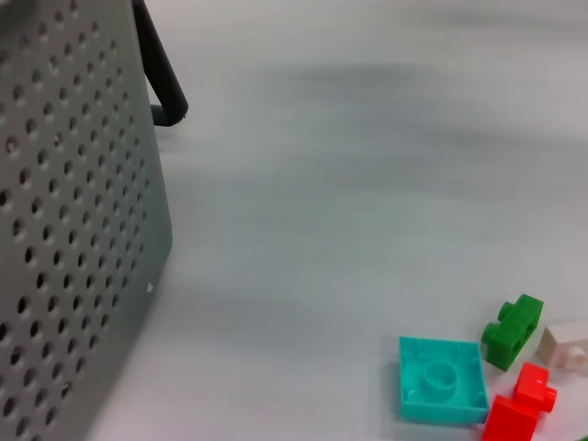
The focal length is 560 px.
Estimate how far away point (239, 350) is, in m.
0.24
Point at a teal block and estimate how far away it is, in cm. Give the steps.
Pixel: (442, 372)
Edge pixels: (400, 380), (483, 380)
Apparent size = 483 - 400 = 83 px
True size ≈ 3.2 cm
Distance from the camera = focal length * true size / apparent size = 560 * 3.2 / 83 = 21.6 cm
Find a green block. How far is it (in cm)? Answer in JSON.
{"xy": [505, 337], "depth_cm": 22.7}
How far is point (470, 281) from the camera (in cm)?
26.8
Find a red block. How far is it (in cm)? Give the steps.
Pixel: (531, 390)
Edge pixels: (517, 380), (556, 394)
Apparent size = sqrt((556 - 517)^2 + (394 - 380)^2) = 41 px
True size ≈ 1.5 cm
Distance from the camera = focal length * true size / apparent size = 560 * 1.5 / 41 = 20.5 cm
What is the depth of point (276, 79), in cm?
45.4
